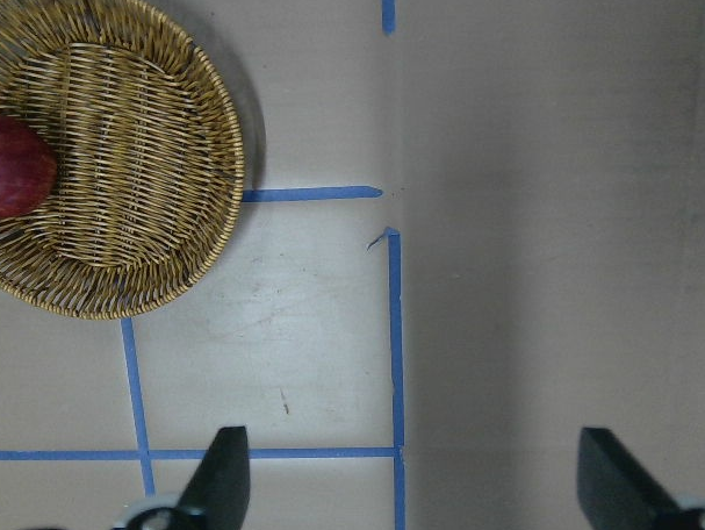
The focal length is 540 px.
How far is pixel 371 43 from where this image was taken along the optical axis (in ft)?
1.359

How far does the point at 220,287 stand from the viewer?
0.463 metres

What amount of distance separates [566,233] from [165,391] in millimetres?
374

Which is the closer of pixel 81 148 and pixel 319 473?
pixel 81 148

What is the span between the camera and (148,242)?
0.450 metres

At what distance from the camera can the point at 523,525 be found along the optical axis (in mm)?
500

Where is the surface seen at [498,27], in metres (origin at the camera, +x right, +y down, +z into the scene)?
(0.111, -0.181, 0.407)

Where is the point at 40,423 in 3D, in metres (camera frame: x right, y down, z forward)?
(-0.289, 0.147, 0.500)

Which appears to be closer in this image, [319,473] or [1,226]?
[1,226]

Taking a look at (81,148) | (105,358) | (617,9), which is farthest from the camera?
(105,358)

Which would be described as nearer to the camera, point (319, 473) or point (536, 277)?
point (536, 277)

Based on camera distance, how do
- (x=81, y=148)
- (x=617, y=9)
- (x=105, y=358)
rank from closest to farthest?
(x=617, y=9)
(x=81, y=148)
(x=105, y=358)

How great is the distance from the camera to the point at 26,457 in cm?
50.9

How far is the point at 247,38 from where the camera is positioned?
418mm

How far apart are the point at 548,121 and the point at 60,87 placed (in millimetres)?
386

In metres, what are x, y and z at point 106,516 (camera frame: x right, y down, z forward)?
(-0.237, 0.242, 0.519)

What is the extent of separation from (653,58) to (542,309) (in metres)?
0.213

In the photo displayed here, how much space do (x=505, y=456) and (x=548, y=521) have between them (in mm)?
80

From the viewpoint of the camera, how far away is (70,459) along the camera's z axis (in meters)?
0.507

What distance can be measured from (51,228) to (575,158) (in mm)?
432

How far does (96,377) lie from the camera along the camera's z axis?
0.487m

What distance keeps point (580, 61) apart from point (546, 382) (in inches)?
10.48

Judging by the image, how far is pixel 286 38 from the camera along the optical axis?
16.41 inches
